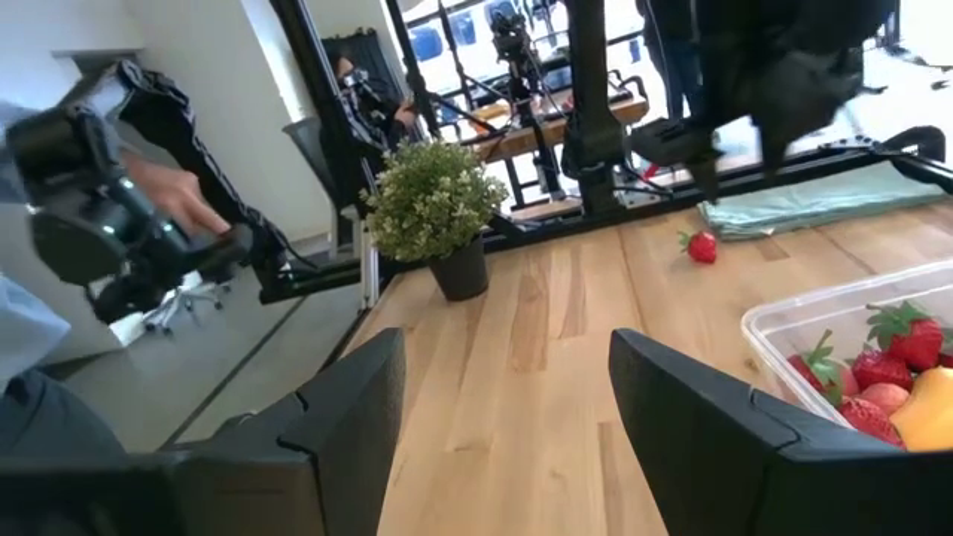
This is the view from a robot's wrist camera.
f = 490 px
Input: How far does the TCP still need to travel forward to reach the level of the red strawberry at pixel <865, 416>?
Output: Around 0.131 metres
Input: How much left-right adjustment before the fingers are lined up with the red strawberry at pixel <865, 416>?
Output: Right: 0.213 metres
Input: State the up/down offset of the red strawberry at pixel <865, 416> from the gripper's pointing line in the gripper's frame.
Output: Down: 0.120 metres
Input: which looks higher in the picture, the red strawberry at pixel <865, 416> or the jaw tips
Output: The jaw tips
